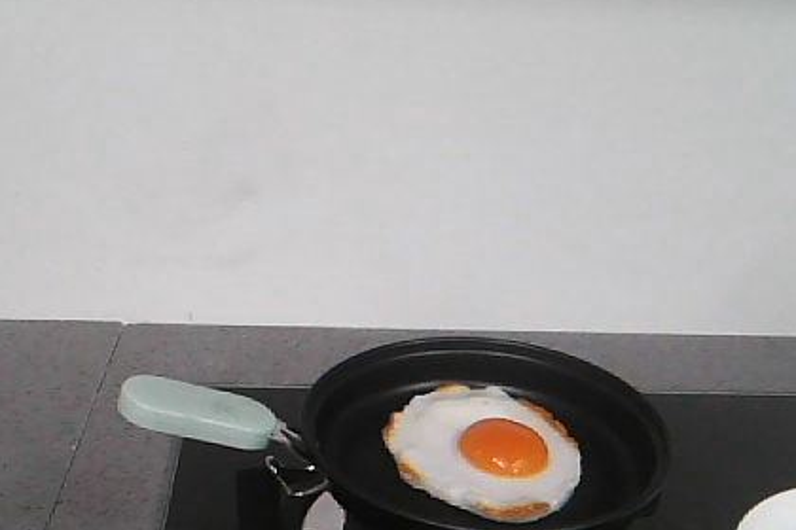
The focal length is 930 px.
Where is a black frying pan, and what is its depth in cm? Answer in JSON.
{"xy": [364, 407], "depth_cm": 46.3}
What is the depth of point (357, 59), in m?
0.605
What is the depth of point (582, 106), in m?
0.626
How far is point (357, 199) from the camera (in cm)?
65.5
